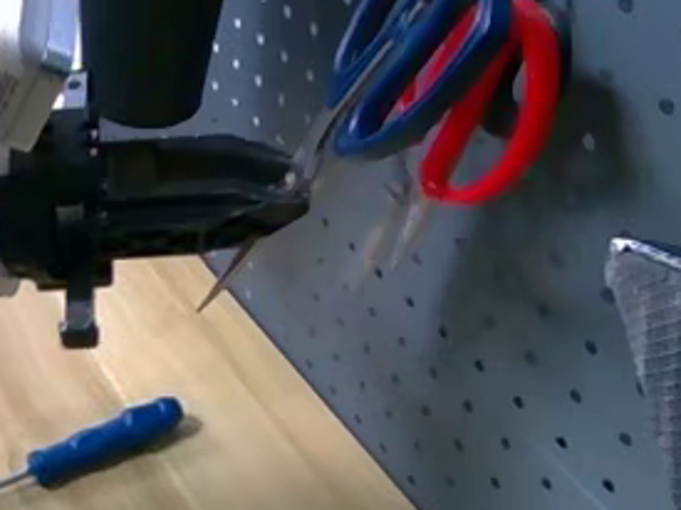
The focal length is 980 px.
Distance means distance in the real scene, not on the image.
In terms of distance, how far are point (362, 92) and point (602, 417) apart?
0.486 feet

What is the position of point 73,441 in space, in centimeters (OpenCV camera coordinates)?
(-13.9, 9.7, 49.7)

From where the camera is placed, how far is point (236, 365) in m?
0.575

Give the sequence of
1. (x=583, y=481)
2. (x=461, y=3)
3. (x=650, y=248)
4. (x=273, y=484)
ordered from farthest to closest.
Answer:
(x=273, y=484) > (x=583, y=481) > (x=461, y=3) > (x=650, y=248)

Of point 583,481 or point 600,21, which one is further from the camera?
point 583,481

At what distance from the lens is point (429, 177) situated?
0.361 metres

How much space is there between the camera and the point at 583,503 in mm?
398

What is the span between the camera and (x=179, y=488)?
497 millimetres

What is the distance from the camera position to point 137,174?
1.090 ft

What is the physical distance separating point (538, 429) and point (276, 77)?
0.721 ft

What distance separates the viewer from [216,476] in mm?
506

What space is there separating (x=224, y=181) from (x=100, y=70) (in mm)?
153

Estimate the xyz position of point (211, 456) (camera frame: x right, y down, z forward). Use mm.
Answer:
(-69, 107, 517)

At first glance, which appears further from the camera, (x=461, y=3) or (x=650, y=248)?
(x=461, y=3)

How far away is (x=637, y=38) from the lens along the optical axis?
306 millimetres

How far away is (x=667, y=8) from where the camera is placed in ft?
0.968

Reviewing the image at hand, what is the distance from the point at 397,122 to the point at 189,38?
0.156 metres

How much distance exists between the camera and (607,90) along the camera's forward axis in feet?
1.052

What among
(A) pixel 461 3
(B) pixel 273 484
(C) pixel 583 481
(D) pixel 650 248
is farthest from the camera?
(B) pixel 273 484

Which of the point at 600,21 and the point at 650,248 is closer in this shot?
the point at 650,248

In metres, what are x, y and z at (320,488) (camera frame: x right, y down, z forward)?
(-0.012, 0.119, 0.507)

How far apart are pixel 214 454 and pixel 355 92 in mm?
255

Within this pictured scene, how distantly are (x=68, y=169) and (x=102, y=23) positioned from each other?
13.8cm
